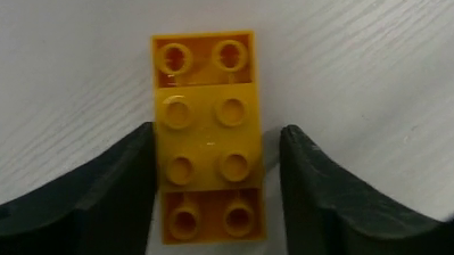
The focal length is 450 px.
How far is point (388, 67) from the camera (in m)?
0.148
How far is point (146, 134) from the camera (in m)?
0.131
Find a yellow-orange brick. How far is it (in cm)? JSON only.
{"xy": [207, 88], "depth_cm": 13.1}
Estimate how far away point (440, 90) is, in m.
0.148
